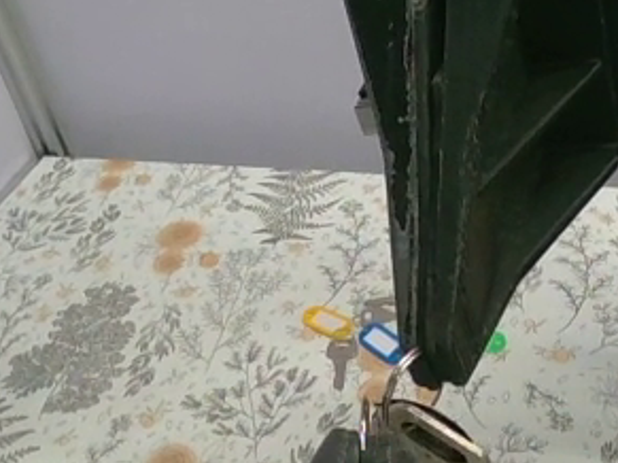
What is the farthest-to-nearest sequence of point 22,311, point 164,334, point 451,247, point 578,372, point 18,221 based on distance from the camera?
point 18,221 > point 22,311 > point 164,334 > point 578,372 > point 451,247

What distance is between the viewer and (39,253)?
0.83m

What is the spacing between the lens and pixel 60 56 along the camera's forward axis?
3.132 ft

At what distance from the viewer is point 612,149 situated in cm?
19.0

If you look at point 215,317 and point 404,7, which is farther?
point 215,317

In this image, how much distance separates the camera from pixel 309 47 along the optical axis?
84.9 cm

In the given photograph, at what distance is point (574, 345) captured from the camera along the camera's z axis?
0.62 meters

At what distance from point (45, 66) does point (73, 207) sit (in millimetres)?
180

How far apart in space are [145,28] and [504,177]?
78.2 centimetres

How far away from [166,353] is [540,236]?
1.802 ft

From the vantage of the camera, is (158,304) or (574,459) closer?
(574,459)

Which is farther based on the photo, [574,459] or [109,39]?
[109,39]

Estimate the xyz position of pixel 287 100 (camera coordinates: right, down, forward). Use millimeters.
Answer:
(-20, -133, 891)

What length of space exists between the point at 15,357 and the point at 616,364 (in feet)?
1.62

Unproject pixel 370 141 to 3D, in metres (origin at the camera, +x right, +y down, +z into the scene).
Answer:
(0.066, -0.093, 0.891)

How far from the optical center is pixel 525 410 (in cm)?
57.7

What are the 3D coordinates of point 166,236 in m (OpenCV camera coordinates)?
(-0.136, 0.007, 0.821)

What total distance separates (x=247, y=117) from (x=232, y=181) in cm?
8.3

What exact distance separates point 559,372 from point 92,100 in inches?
24.52

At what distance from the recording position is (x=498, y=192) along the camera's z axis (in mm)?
165

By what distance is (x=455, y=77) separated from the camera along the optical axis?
0.15 m

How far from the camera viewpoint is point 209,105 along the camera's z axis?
0.93 metres

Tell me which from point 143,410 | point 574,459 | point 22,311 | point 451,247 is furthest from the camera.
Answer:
point 22,311
